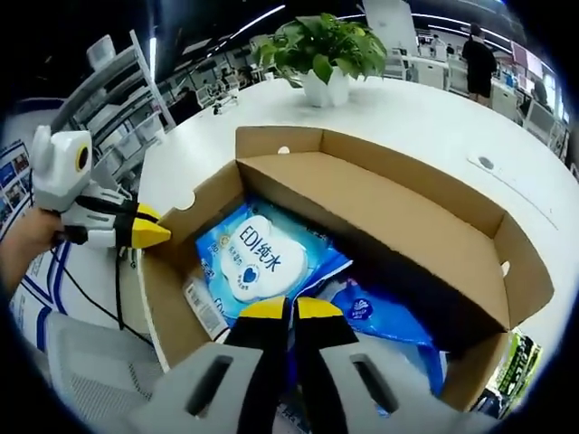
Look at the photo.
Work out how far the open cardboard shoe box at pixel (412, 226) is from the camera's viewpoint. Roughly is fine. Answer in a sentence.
The range from the camera to the open cardboard shoe box at pixel (412, 226) is 119 millimetres.
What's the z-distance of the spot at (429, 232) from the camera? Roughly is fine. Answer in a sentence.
Relative to the camera, the spot at (429, 232) sits at a depth of 115 millimetres.
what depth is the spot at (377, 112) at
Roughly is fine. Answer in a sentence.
Measured from the camera, the spot at (377, 112) is 410 millimetres away.
